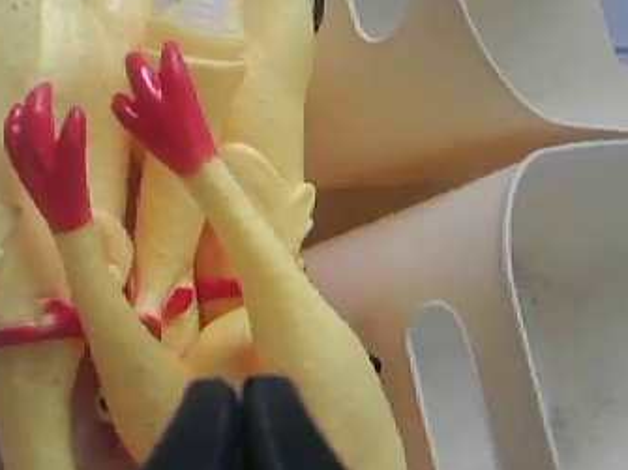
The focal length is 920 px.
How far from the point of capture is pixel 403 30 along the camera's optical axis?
367 millimetres

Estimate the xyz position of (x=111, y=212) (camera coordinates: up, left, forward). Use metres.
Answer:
(0.008, 0.072, 0.322)

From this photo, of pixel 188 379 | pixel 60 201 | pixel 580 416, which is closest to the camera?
pixel 60 201

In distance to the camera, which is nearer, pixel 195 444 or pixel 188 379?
pixel 195 444

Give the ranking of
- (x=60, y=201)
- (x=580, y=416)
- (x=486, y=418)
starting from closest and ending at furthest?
(x=60, y=201) < (x=486, y=418) < (x=580, y=416)

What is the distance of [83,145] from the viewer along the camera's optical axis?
10.54 inches

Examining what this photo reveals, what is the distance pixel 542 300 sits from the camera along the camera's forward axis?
584 millimetres

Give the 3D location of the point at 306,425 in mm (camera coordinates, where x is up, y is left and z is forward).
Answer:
(-21, 1, 103)

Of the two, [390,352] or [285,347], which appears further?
[390,352]

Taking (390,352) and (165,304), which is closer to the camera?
(165,304)

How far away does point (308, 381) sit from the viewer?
28.5 centimetres

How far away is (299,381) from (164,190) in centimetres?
9.0

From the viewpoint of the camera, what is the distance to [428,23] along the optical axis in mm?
359

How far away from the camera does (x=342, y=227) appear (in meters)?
0.476

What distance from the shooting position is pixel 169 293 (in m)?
0.328

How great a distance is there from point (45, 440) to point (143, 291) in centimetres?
6.0

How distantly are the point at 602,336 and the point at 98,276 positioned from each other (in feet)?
1.195

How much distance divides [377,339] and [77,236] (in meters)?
0.140

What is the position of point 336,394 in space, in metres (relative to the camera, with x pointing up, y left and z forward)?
(-0.049, -0.007, 0.288)

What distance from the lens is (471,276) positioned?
1.109 feet

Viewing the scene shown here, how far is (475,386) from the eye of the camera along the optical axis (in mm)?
361

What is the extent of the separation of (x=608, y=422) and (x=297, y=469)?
19.77 inches

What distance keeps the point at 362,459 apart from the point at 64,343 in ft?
0.336
